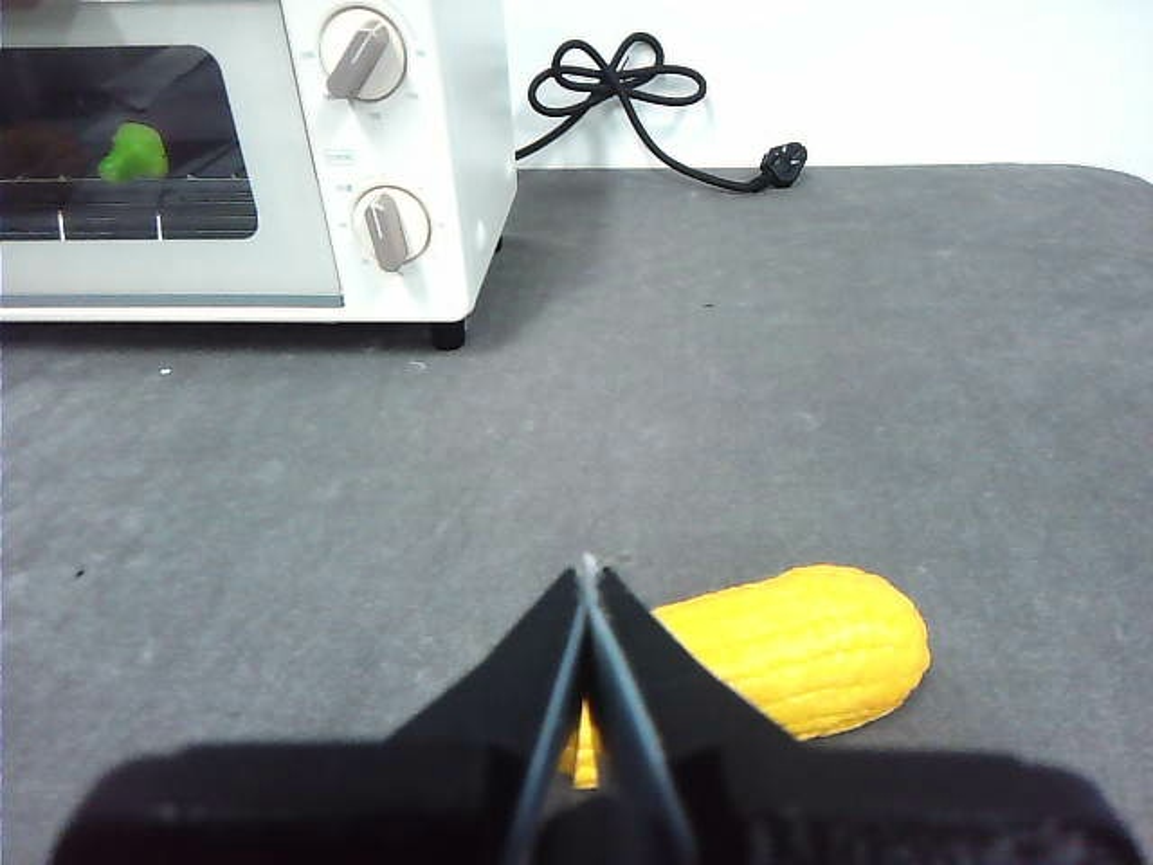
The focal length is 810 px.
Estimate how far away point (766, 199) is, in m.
0.654
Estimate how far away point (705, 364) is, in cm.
43.4
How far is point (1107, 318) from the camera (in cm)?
47.2
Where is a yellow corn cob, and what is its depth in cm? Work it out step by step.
Pixel: (791, 651)
Endpoints: (778, 577), (823, 736)
Size in the image = √((823 - 778)² + (736 - 577)²) = 165 px
True size ≈ 4.6 cm
Depth = focal length × true size / size in the image = 810 × 4.6 / 165 = 22.6 cm
